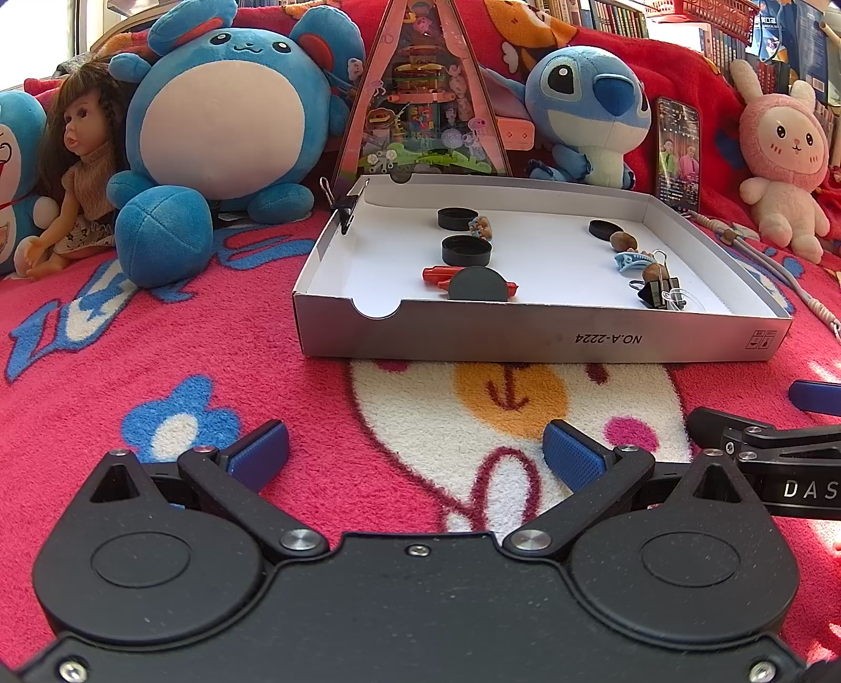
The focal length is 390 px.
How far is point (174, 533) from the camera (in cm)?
5.4
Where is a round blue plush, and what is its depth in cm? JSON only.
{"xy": [164, 228], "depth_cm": 21.7}
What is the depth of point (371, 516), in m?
0.123
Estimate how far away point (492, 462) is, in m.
0.140
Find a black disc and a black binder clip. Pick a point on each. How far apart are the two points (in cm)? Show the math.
Black disc: pixel (477, 283), depth ≈ 21.2 cm
Black binder clip: pixel (342, 205), depth ≈ 26.2 cm
Difference across the image ≈ 10.5 cm
Depth difference = 26.2 − 21.2 = 5.0 cm
Distance = √(difference across the image² + depth difference²) = √(10.5² + 5.0²) = 11.6 cm
